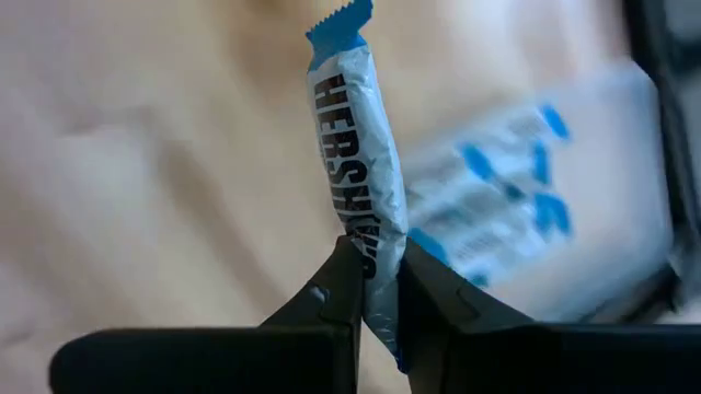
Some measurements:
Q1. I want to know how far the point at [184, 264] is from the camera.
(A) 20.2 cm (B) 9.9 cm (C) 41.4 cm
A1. (A) 20.2 cm

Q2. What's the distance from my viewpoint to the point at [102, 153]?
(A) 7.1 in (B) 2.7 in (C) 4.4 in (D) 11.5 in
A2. (A) 7.1 in

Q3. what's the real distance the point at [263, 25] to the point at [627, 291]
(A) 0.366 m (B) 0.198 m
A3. (A) 0.366 m

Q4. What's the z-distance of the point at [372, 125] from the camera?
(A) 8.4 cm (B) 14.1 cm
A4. (A) 8.4 cm

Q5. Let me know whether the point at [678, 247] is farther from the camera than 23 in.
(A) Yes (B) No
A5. (B) No

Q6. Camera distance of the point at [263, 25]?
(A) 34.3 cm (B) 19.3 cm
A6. (B) 19.3 cm

